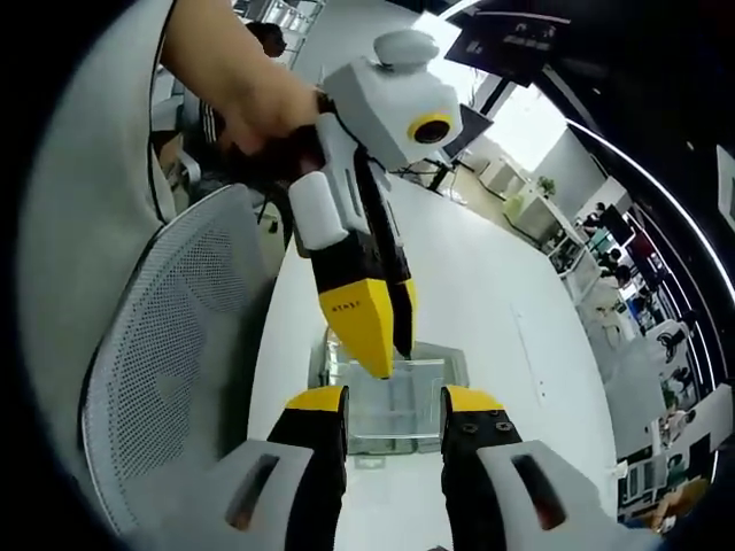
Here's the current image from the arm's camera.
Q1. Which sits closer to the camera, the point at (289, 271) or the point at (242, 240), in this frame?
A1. In the comparison between the point at (289, 271) and the point at (242, 240), the closer to the camera is the point at (242, 240).

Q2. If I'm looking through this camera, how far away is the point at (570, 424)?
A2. The camera depth at the point at (570, 424) is 43.0 cm.

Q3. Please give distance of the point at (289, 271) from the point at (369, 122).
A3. The point at (369, 122) lies at a distance from the point at (289, 271) of about 31.4 cm.

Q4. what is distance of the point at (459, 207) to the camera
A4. The point at (459, 207) appears at a camera distance of 88.5 cm.

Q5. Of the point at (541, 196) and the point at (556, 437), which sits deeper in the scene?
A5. Comparing the point at (541, 196) with the point at (556, 437), the object at greater depth is the point at (541, 196).

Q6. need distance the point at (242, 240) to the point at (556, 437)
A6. The actual distance between the point at (242, 240) and the point at (556, 437) is close to 74.5 cm.

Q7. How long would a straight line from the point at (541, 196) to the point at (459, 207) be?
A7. Going straight from the point at (541, 196) to the point at (459, 207) covers 351.0 cm.

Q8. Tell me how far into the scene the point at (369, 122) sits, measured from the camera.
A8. The distance from the camera to the point at (369, 122) is 10.4 cm.

